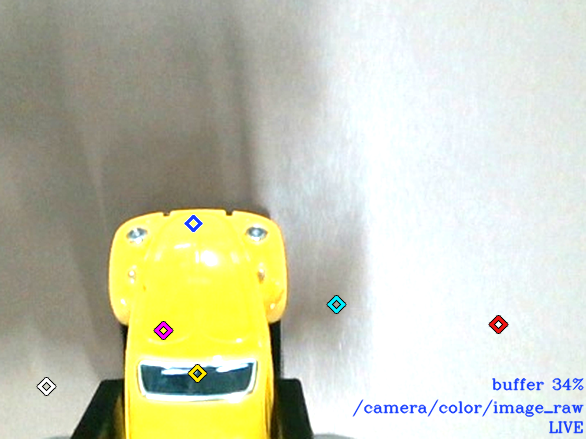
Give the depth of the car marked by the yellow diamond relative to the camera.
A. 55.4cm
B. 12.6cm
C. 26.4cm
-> B
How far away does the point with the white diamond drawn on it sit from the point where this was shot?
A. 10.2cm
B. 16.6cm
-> B
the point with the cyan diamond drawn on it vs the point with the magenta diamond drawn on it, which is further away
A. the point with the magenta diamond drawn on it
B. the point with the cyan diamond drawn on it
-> B
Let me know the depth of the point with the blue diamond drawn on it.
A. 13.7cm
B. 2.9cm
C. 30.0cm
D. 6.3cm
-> A
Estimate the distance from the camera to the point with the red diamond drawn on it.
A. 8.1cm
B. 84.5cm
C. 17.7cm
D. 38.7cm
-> C
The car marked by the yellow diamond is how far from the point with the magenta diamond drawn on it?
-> 1.3cm
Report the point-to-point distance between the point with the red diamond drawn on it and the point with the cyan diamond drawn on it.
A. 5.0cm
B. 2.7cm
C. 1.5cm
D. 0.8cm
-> A
